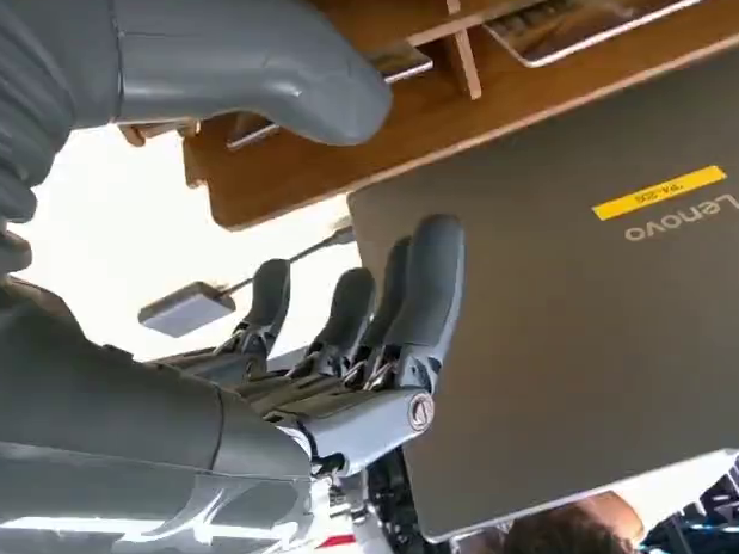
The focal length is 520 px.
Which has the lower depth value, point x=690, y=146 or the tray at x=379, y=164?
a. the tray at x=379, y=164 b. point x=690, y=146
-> a.
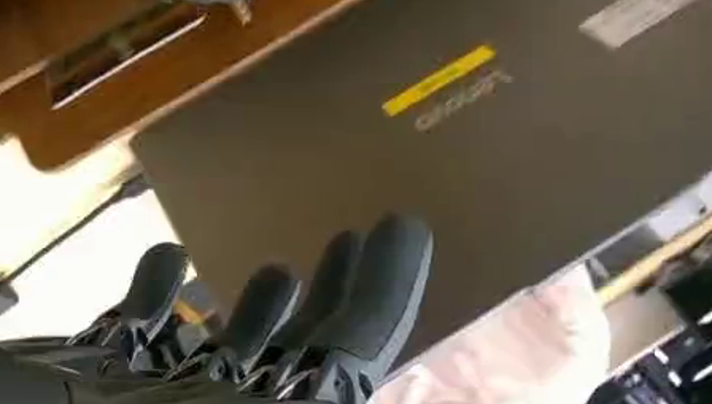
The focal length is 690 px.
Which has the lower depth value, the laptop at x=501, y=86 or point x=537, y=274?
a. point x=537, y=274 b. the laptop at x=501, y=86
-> a.
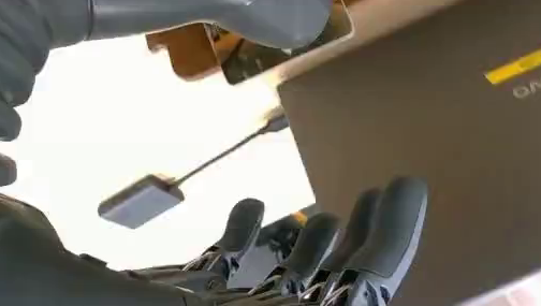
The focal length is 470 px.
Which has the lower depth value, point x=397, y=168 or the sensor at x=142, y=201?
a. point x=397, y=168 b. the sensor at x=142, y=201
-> a.
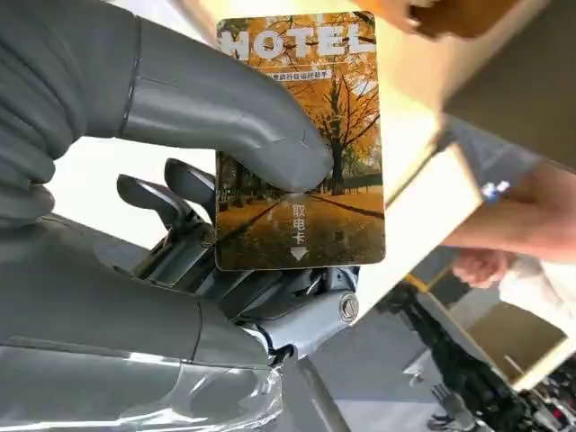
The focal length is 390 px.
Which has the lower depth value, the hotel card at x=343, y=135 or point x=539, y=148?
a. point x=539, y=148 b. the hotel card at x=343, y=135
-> b.
